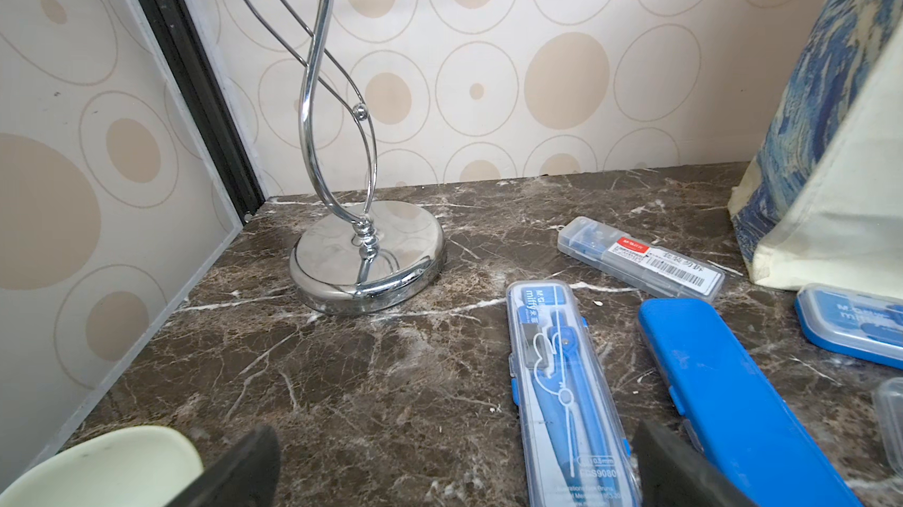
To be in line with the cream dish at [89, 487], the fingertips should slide 0.16 metres left.
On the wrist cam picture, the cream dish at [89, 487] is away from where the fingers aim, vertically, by 0.07 metres down.
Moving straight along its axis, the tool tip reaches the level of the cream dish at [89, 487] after 0.03 metres.
